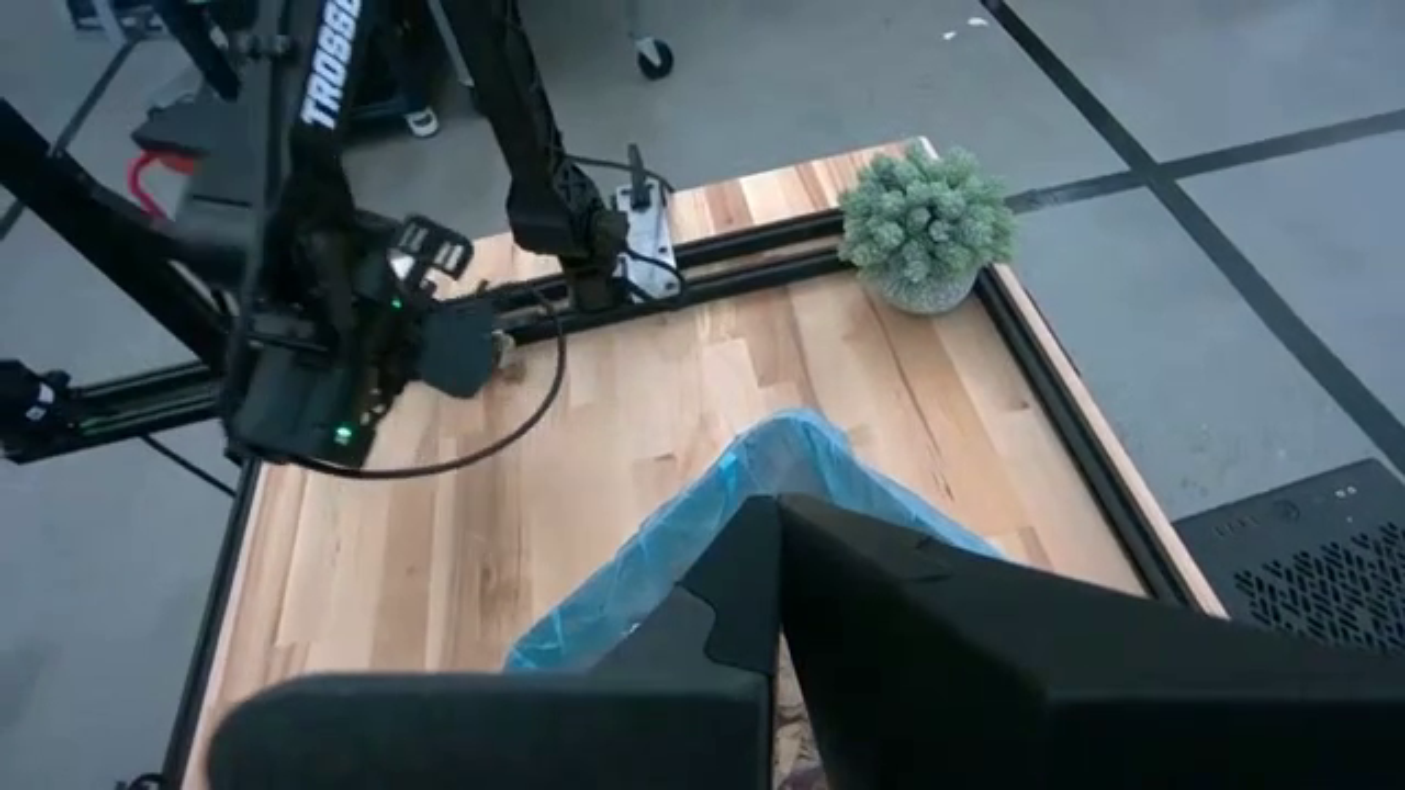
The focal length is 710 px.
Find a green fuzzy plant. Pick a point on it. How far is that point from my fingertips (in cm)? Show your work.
Where the fingertips would meet: at (774, 519), depth ≈ 10.9 cm
Green fuzzy plant: at (929, 220), depth ≈ 59.5 cm
Ahead = object depth − fingertip depth = 59.5 − 10.9 = 48.6 cm
Right of the fingertips ≈ 17.8 cm
Down from the fingertips ≈ -16.8 cm
Straight-line distance = √(ahead² + right² + down²) = √(48.6² + 17.8² + (-16.8)²) = 54.4 cm
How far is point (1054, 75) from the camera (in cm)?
213.5
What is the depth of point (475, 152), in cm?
228.8
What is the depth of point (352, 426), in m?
0.416
